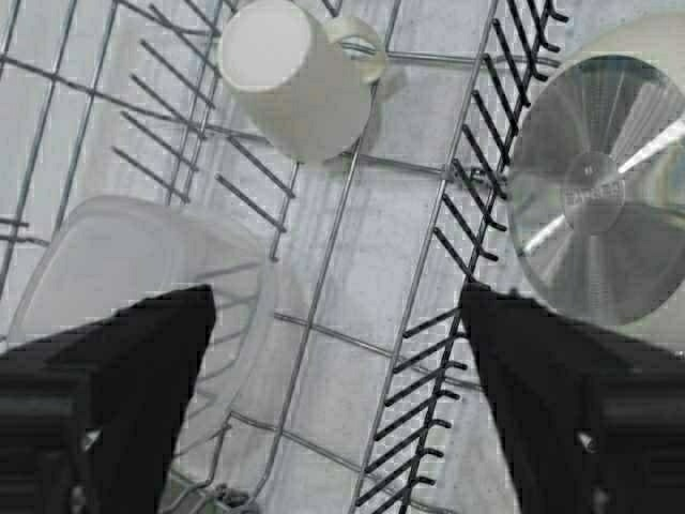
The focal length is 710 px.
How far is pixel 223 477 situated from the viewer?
1.762 feet

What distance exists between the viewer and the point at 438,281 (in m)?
0.466
